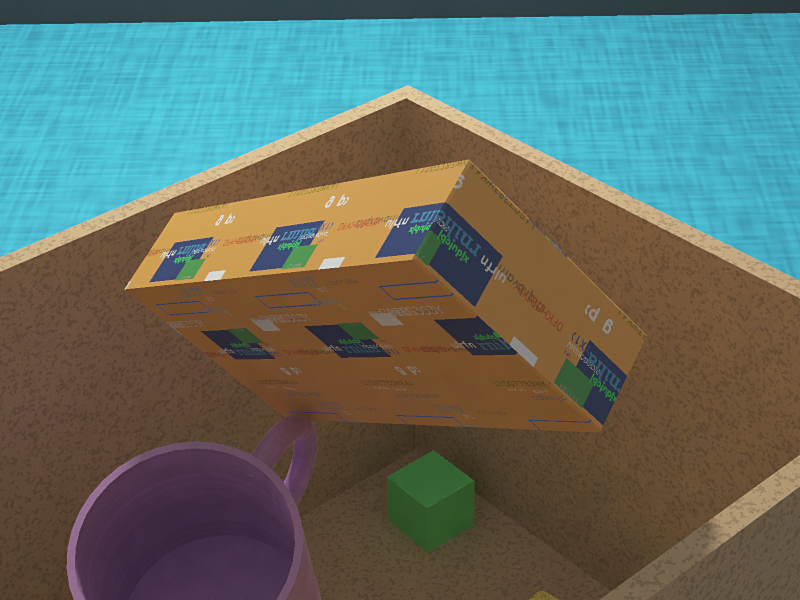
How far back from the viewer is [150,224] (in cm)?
64.5

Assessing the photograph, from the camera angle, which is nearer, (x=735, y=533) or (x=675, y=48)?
(x=735, y=533)

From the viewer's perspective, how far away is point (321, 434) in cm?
78.1

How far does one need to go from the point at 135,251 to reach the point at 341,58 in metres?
0.635

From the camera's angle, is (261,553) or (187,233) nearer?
(187,233)

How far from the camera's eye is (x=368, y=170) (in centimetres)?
72.0

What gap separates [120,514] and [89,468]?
0.305 ft

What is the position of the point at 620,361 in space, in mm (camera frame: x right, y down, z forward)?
(71, 20, 489)

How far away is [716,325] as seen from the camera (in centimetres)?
61.6

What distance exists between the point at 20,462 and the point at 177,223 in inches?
5.40

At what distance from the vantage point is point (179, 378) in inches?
27.38

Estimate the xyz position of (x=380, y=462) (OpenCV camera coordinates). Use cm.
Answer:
(-1.1, 8.8, 82.5)

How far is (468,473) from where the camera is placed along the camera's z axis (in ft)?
2.651

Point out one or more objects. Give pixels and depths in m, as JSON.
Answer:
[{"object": "box", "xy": [394, 305], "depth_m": 0.477}]

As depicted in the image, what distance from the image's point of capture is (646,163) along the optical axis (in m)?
1.098

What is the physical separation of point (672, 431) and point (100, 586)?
0.252 meters

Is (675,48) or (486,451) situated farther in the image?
(675,48)

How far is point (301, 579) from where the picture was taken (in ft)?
1.833
